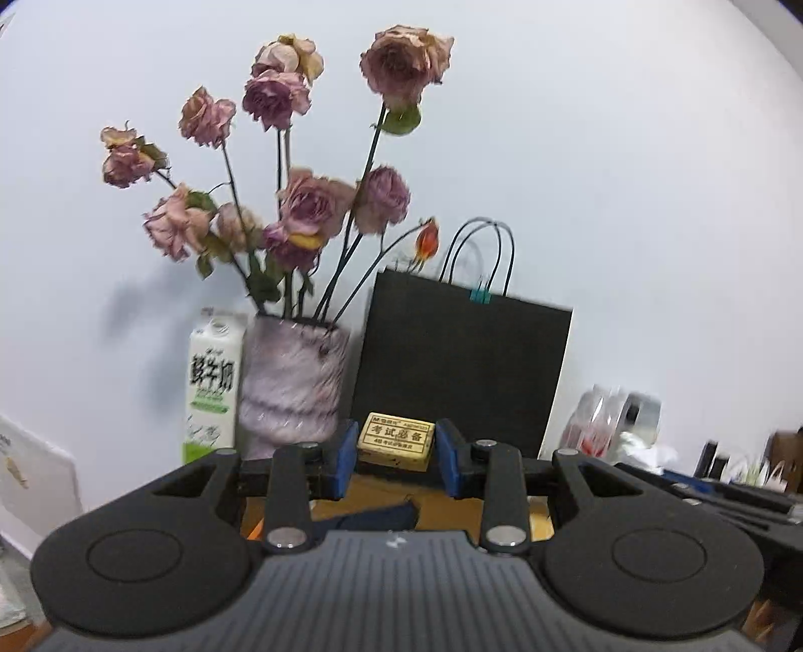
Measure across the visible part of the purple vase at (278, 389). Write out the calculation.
Actual size ~ 12.8 cm
Edges: (241, 385), (340, 397)
Apparent size = sqrt((340 - 241)**2 + (397 - 385)**2) = 100 px
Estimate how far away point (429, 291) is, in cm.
45.9
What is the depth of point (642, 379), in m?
0.594
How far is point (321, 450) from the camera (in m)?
0.100
